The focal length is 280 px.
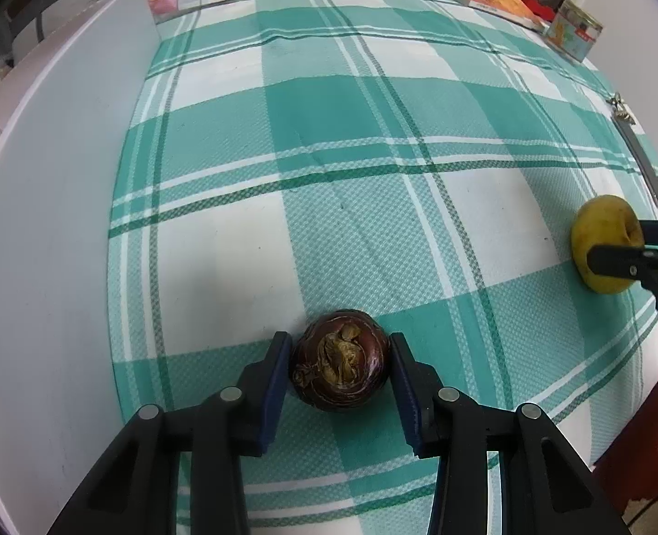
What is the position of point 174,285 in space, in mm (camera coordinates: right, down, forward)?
(-81, 10, 134)

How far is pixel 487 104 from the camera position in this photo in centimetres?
18.6

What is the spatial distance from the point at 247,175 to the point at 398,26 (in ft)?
0.839

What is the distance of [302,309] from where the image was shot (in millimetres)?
132

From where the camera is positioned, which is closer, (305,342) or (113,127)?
(305,342)

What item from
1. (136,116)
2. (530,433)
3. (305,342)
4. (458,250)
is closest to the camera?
(530,433)

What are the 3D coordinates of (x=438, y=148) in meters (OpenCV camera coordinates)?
(0.071, -0.078, 0.165)

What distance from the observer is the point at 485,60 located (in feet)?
0.700

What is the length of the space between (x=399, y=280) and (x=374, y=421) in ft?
0.229

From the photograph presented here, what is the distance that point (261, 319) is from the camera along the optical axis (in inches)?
5.13

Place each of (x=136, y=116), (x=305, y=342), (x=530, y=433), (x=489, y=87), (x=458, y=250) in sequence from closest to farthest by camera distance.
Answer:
(x=530, y=433) → (x=305, y=342) → (x=458, y=250) → (x=136, y=116) → (x=489, y=87)

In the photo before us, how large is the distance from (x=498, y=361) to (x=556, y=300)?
62 mm

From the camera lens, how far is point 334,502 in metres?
0.103

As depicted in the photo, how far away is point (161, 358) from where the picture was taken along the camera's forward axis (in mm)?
122

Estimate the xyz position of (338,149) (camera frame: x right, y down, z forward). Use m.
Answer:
(0.005, -0.071, 0.160)

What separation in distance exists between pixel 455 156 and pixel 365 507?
0.212m

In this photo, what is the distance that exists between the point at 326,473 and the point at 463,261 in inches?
5.10

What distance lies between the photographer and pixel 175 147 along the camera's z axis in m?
0.160

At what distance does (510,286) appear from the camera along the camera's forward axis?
13.8cm

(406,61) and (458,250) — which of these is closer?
(458,250)

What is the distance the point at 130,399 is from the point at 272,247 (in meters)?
0.117

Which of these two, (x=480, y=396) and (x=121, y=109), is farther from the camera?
(x=121, y=109)

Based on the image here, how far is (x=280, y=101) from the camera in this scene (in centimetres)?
17.3
